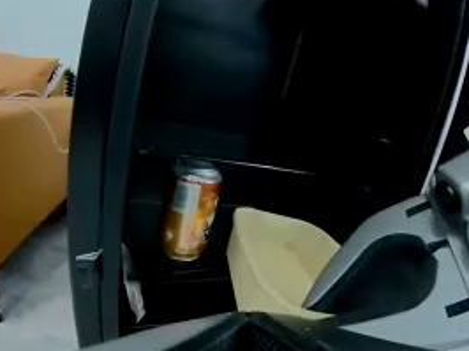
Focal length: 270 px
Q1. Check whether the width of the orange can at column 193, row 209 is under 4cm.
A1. no

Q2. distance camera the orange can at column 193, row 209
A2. The depth is 29.4cm.

